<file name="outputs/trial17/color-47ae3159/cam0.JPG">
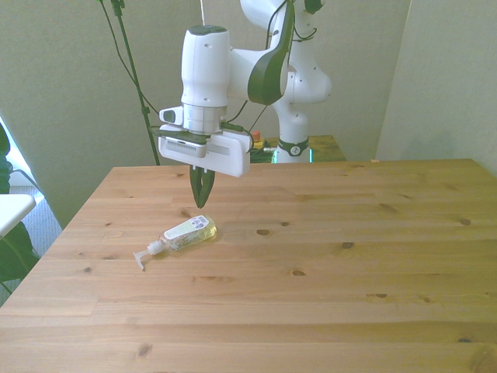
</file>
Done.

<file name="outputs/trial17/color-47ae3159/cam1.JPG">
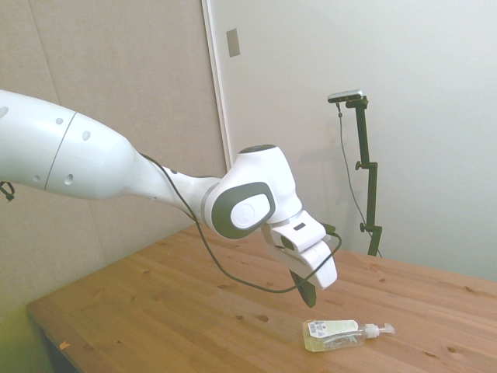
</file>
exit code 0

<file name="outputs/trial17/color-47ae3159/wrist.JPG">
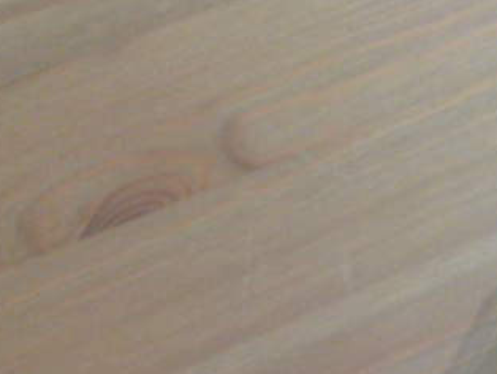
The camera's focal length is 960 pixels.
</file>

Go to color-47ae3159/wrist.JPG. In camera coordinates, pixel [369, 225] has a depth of 245 millimetres.
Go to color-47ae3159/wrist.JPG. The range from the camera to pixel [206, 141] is 253 millimetres.
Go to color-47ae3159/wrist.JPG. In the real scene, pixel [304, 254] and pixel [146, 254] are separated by 40 millimetres, point to point.
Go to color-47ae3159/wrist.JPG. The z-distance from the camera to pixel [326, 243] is 244 millimetres.
